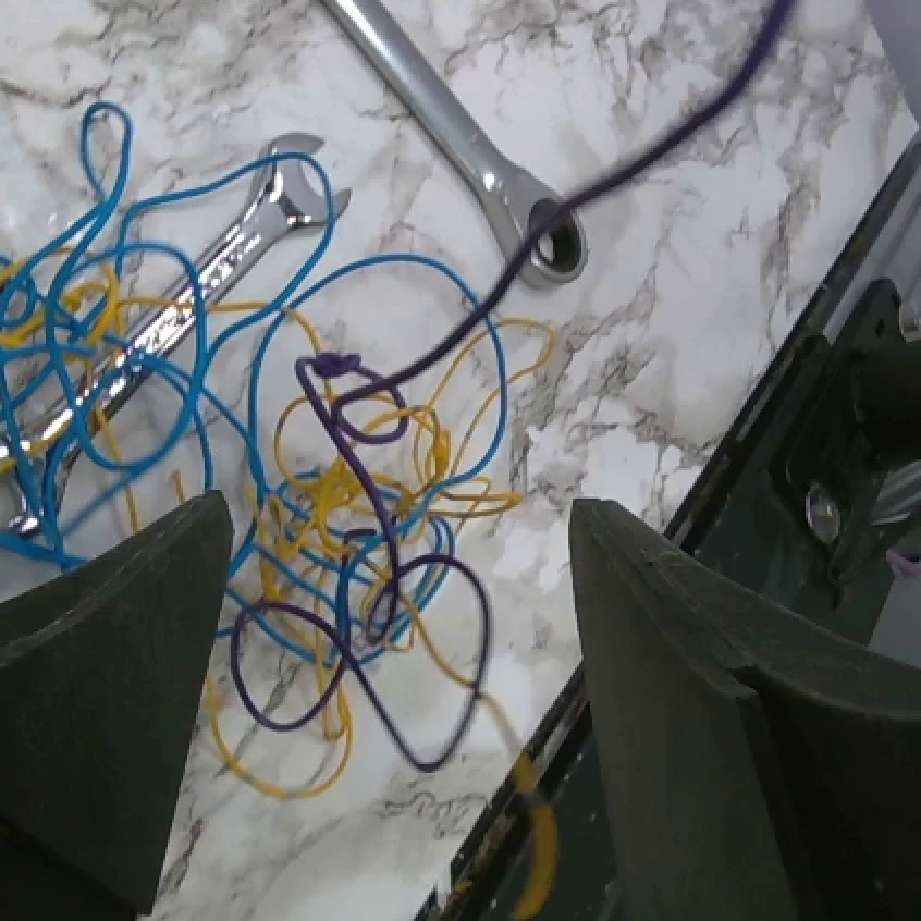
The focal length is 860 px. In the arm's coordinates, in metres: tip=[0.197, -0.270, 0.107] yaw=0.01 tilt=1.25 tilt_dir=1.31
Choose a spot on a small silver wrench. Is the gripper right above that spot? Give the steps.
Small silver wrench: pixel (284, 203)
Going straight down, the gripper lands at: (192, 566)
Gap right in the picture ≈ 0.016 m
Gap up in the picture ≈ 0.106 m
Picture right, in the arm's axes = (cos(yaw), sin(yaw)) = (cos(0.01), sin(0.01)) = (1.000, 0.010)
Picture up, in the arm's axes = (-sin(yaw), cos(yaw)) = (-0.010, 1.000)
Move = gap right × picture right + gap up × picture up = 0.016 × (1.000, 0.010) + 0.106 × (-0.010, 1.000) = (0.015, 0.106) m
Goal = tip + move = (0.197, -0.270) + (0.015, 0.106) = (0.212, -0.164) m
Length of the move = √(0.015² + 0.106²) = 0.107 m
Lined up (within 0.02 m)? 0.107 ≥ 0.02, so no
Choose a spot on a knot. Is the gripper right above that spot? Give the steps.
Knot: pixel (332, 366)
Going straight down, the gripper lands at: (192, 566)
Gap right in the picture ≈ 0.038 m
Gap up in the picture ≈ 0.061 m
Picture right, in the arm's axes = (cos(yaw), sin(yaw)) = (cos(0.01), sin(0.01)) = (1.000, 0.010)
Picture up, in the arm's axes = (-sin(yaw), cos(yaw)) = (-0.010, 1.000)
Move = gap right × picture right + gap up × picture up = 0.038 × (1.000, 0.010) + 0.061 × (-0.010, 1.000) = (0.037, 0.061) m
Goal = tip + move = (0.197, -0.270) + (0.037, 0.061) = (0.234, -0.209) m
Length of the move = √(0.037² + 0.061²) = 0.071 m
Lined up (within 0.02 m)? 0.071 ≥ 0.02, so no
